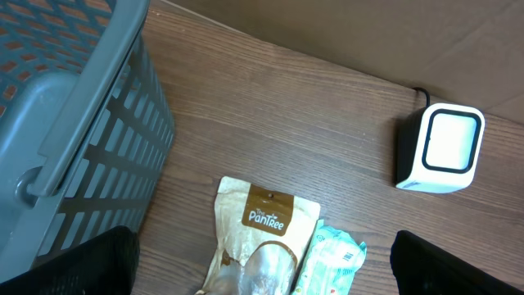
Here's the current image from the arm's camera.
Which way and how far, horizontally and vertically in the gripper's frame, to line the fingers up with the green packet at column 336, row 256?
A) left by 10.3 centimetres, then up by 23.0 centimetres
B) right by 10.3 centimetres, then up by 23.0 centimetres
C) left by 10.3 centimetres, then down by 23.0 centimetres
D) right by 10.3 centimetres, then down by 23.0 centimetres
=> D
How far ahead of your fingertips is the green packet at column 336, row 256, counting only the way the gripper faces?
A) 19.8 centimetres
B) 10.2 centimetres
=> A
